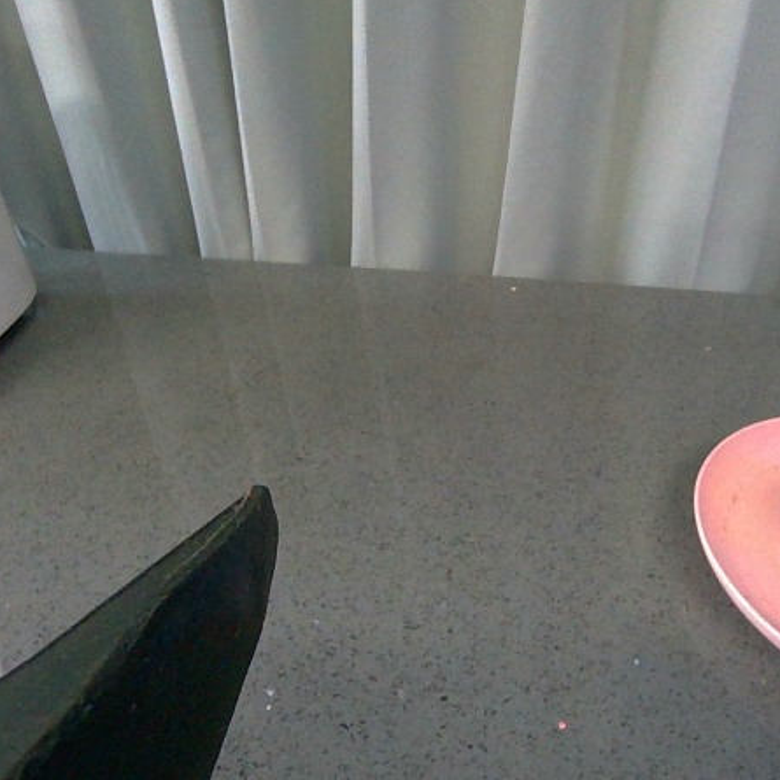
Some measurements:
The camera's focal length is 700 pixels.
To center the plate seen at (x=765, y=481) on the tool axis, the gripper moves 17.6 cm to the right and 22.6 cm down.
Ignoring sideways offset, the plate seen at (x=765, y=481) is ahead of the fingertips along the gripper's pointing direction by 28.6 cm.
